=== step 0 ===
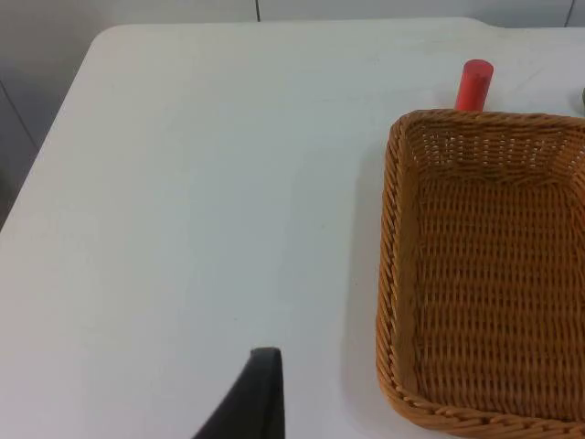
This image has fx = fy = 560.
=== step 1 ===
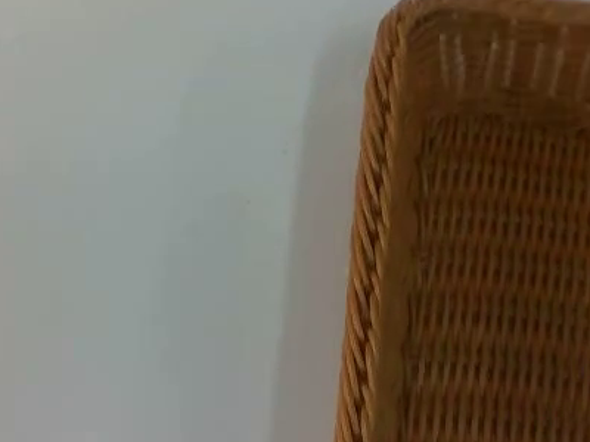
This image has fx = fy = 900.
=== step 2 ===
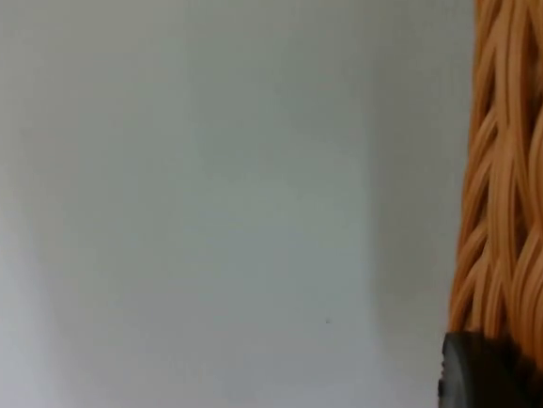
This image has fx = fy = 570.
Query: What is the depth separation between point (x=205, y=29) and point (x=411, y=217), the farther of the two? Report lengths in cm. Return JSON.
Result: {"answer_cm": 5.0}
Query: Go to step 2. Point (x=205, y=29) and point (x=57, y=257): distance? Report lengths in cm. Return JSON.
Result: {"answer_cm": 11.2}
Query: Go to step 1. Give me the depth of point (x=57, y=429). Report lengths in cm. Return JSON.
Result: {"answer_cm": 39.0}
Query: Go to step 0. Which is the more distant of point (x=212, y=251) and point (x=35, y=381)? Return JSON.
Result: {"answer": "point (x=212, y=251)"}
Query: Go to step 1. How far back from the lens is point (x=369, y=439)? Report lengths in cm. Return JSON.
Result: {"answer_cm": 35.0}
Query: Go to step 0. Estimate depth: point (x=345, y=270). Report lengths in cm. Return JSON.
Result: {"answer_cm": 49.6}
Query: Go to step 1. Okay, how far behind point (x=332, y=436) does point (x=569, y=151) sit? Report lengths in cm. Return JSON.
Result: {"answer_cm": 6.4}
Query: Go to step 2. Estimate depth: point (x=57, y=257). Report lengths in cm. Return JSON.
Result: {"answer_cm": 23.7}
